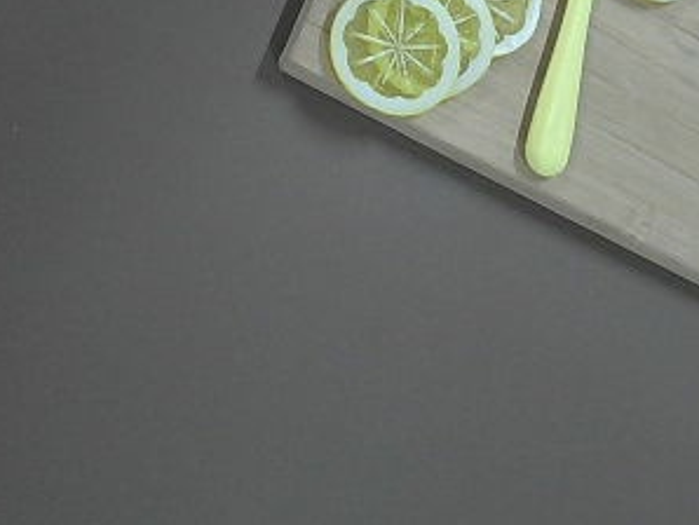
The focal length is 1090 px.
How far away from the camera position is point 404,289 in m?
0.486

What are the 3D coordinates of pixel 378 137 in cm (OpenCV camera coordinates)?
(1.3, -5.6, 48.5)

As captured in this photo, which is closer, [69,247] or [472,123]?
[69,247]

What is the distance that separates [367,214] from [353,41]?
0.077m

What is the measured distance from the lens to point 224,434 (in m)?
0.455

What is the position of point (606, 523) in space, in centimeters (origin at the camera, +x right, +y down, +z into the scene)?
(11.9, 12.1, 51.5)

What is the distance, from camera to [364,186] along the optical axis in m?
0.482

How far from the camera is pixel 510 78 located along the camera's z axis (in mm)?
491

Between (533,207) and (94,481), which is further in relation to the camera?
(533,207)

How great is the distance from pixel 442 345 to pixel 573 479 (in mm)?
90

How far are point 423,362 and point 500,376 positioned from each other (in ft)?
0.128

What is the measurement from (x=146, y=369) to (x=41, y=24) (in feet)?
0.476

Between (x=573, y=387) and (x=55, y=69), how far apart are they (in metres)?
0.272

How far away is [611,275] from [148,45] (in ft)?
0.793

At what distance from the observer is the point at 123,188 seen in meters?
0.445

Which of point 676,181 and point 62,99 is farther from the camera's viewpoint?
point 676,181

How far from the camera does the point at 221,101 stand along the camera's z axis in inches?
18.15

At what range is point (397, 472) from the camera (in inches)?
18.91

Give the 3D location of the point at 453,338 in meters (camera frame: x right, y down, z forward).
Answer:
(0.047, 0.034, 0.493)

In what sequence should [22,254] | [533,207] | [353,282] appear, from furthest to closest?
[533,207] > [353,282] > [22,254]

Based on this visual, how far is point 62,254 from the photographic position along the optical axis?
0.436 m

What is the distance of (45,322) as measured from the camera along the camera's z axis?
0.433 meters

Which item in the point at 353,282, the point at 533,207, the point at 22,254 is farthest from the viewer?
the point at 533,207
